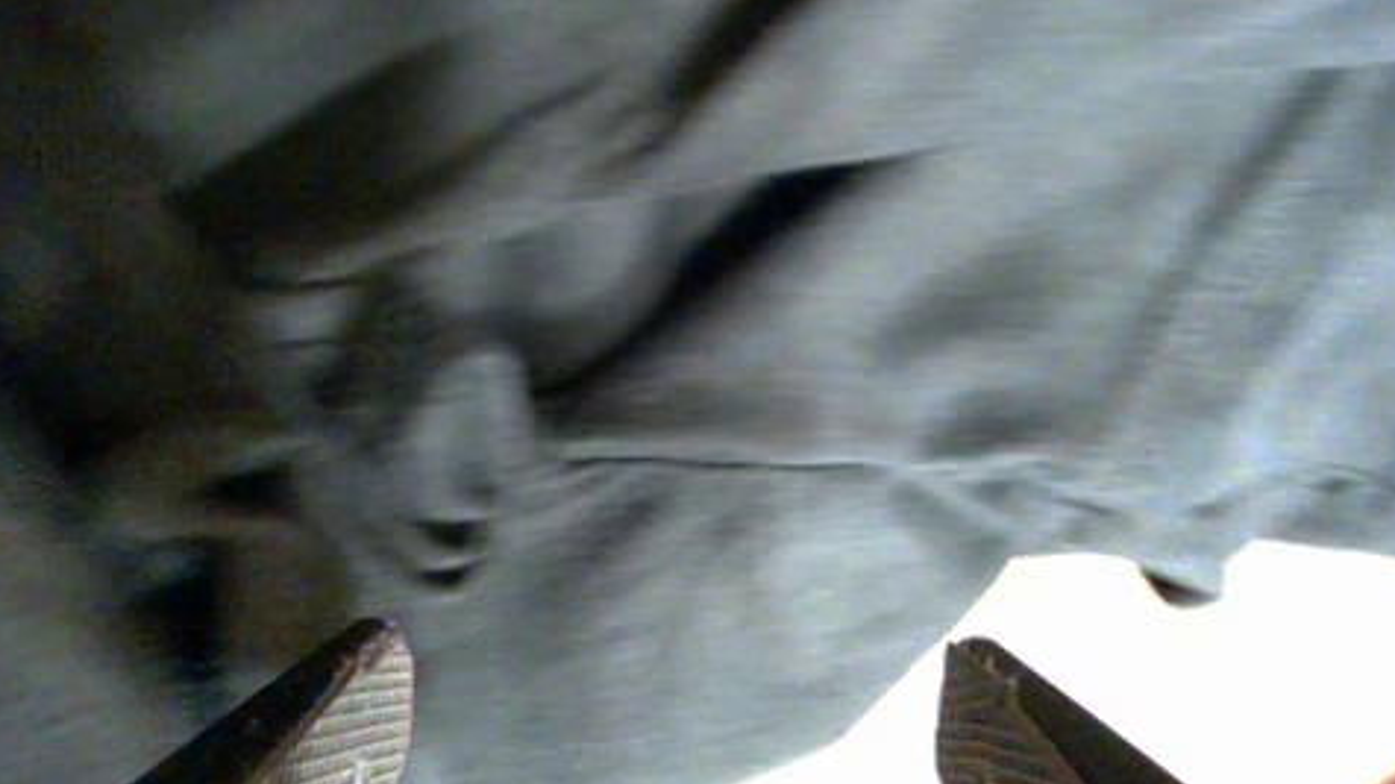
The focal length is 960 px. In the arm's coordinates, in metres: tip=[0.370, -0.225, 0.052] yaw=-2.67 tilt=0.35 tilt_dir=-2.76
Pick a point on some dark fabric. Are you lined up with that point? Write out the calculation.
Dark fabric: pixel (823, 204)
Where the gripper would land: (565, 437)
Offset right in the picture ≈ 0.037 m
Offset up in the picture ≈ 0.029 m
Picture right, in the arm's axes = (cos(yaw), sin(yaw)) = (cos(-2.67), sin(-2.67)) = (-0.891, -0.454)
Picture up, in the arm's axes = (-sin(yaw), cos(yaw)) = (0.454, -0.891)
Move = offset right × picture right + offset up × picture up = 0.037 × (-0.891, -0.454) + 0.029 × (0.454, -0.891) = (-0.020, -0.043) m
Goal = tip + move = (0.370, -0.225) + (-0.020, -0.043) = (0.350, -0.268) m
Length of the move = √((-0.020)² + (-0.043)²) = 0.047 m
Lined up (within 0.02 m)? 0.047 ≥ 0.02, so no
